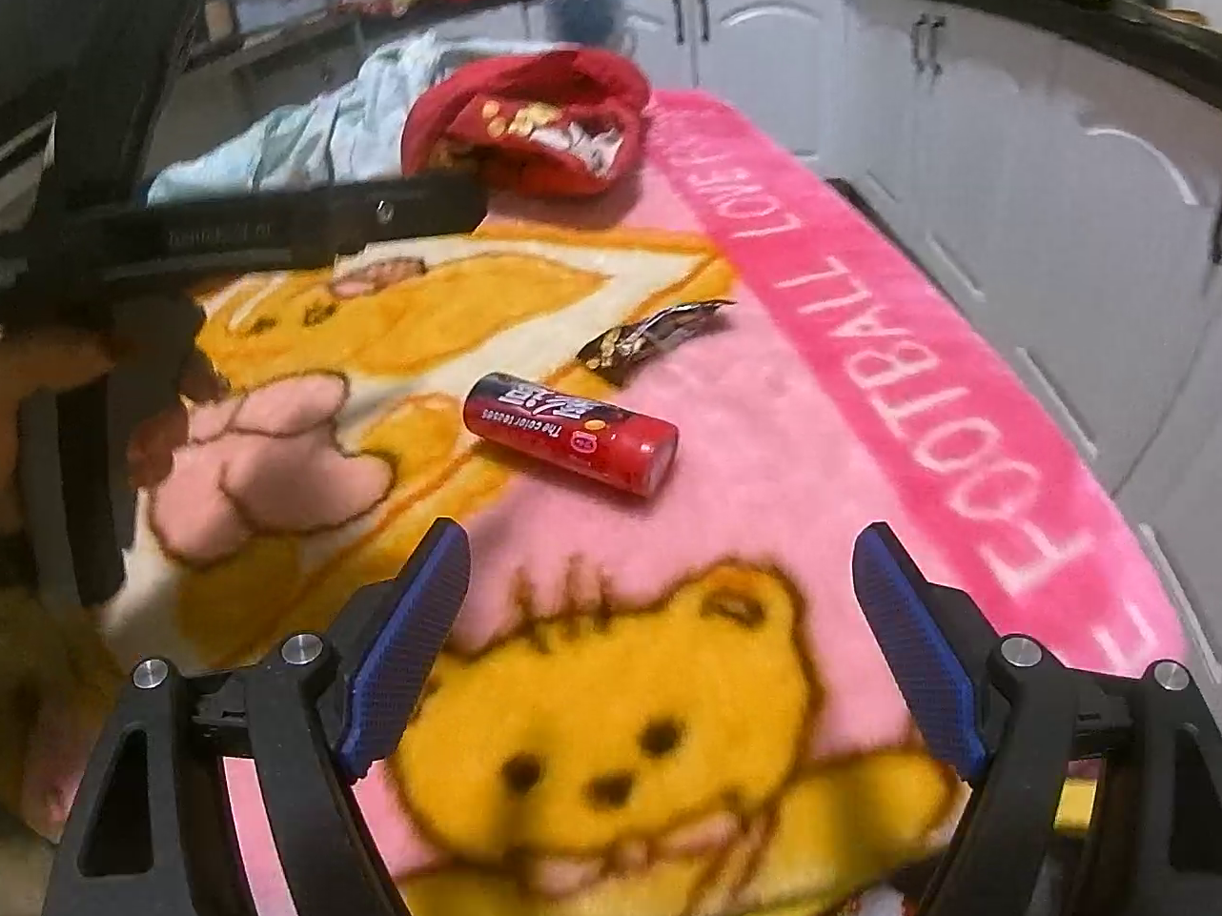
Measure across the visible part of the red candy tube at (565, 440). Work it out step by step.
Real size ≈ 2.9 cm
Edges: (557, 465), (580, 397)
Apparent size = √((580 − 557)² + (465 − 397)²) = 72 px
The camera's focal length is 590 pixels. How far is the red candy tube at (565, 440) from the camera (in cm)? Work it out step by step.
Distance from the camera = focal length × real size ÷ apparent size = 590 × 2.9 ÷ 72 = 23.8 cm
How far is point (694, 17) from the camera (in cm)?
125.6
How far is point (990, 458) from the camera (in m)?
0.23
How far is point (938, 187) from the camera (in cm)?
106.8
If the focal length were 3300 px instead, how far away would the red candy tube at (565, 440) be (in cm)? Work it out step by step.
Distance from the camera = focal length × real size ÷ apparent size = 3300 × 2.9 ÷ 72 = 132.9 cm
